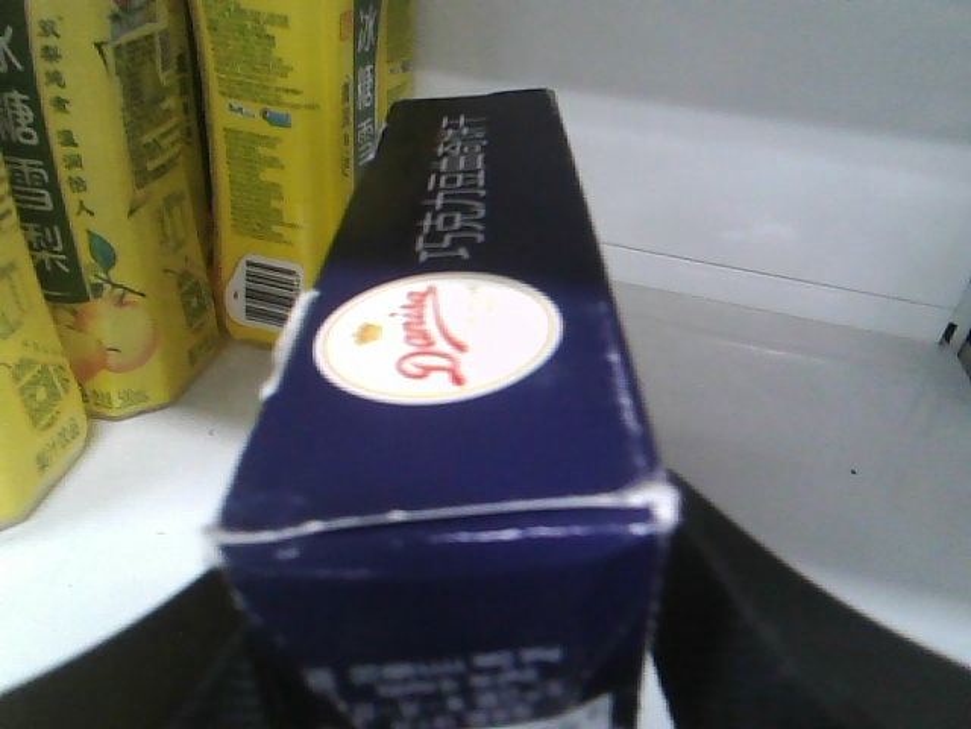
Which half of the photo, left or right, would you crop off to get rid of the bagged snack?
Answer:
left
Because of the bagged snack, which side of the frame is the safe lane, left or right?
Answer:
right
